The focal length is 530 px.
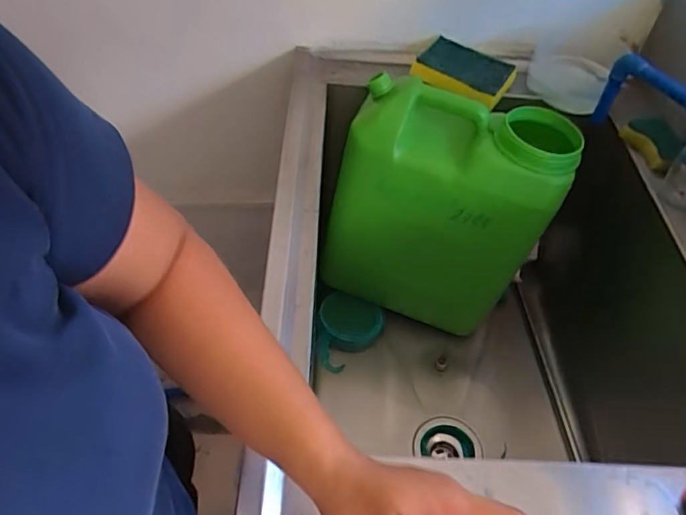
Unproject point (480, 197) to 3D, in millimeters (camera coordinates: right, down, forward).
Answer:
(194, -84, 746)

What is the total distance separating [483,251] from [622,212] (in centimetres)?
40.1

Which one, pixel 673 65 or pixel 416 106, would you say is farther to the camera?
pixel 673 65

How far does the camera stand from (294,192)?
66.2cm

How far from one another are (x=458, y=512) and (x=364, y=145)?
556 mm

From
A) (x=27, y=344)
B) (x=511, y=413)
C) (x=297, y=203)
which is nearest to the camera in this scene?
(x=27, y=344)

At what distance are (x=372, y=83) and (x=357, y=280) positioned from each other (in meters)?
0.358

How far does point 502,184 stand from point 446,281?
0.672 ft

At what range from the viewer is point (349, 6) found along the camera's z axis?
2.253ft

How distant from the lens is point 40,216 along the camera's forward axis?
22.2 centimetres

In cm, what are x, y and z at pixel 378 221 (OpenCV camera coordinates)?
(5.6, -5.7, 84.4)

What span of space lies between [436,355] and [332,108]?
1.574ft

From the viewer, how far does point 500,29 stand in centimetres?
87.0

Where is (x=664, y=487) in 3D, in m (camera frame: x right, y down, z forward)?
(0.285, 0.204, 0.470)

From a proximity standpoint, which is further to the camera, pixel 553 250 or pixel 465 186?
pixel 553 250

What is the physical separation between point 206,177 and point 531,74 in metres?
0.679

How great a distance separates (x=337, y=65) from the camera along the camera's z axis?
0.869 meters

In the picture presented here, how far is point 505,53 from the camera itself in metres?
0.875

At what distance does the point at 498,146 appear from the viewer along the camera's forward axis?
735mm

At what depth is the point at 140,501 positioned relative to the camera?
0.759 ft

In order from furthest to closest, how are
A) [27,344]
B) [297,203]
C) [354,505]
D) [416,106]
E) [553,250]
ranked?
[553,250]
[416,106]
[297,203]
[354,505]
[27,344]

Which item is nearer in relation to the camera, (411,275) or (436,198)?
(436,198)

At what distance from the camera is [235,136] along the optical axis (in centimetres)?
104.6
